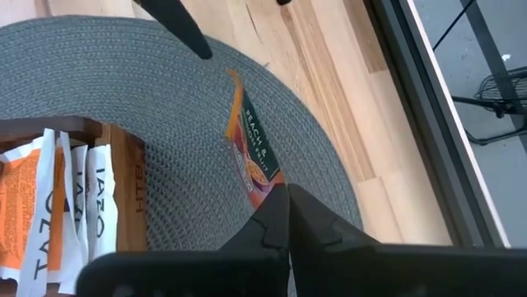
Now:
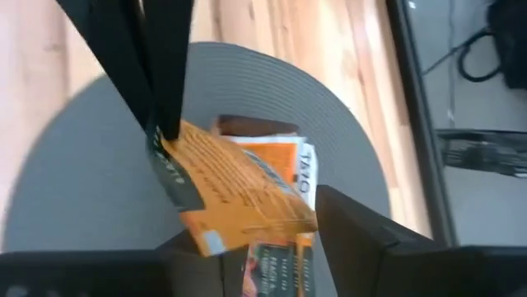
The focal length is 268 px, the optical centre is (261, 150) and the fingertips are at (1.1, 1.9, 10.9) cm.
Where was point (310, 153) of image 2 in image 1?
[105, 161]
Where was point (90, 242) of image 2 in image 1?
out of view
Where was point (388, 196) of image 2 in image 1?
[357, 195]
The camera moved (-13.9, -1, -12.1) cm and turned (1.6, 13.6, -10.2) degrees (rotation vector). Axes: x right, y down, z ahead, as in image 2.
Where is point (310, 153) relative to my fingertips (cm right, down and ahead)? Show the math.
Same point in image 1: (105, 161)
Lens distortion: small
Without the rotation = (105, 161) rotated by (-1.6, -13.6, 10.2) degrees = (4, 132)
Disparity in x = 4 - 310 = -306 px
Pixels from centre = 4 - 261 = -257 px
Depth = (focal length × move right - pixels from centre × move ahead) / disparity = (268 × (-13.9) - (-257) × (-12.1)) / (-306) = (-3725.2 - 3109.7) / (-306) = -6834.9 / (-306) = 22.3 cm
Right of the camera = (x - centre x) × depth / focal length = (310 - 261) × 22.3 / 268 = 4.1 cm
Down from the camera = (y - centre y) × depth / focal length = (153 - 150) × 22.3 / 268 = 0.2 cm
Offset = (right, down, depth) - fingertips = (4.1, 0.2, 22.3) - (1.1, 1.9, 10.9) = (3.0, -1.7, 11.4) cm
Would the fingertips close on that exact spot? no
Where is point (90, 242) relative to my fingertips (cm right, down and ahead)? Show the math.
Same point in image 1: out of view, so can't triangulate
Depth by eye ≈ 22.2 cm
Right of the camera ≈ -14.3 cm
Down from the camera ≈ 7.7 cm
Offset = (right, down, depth) - fingertips = (-14.3, 7.7, 22.2) - (1.1, 1.9, 10.9) = (-15.4, 5.8, 11.3) cm
Would the fingertips close on that exact spot? no
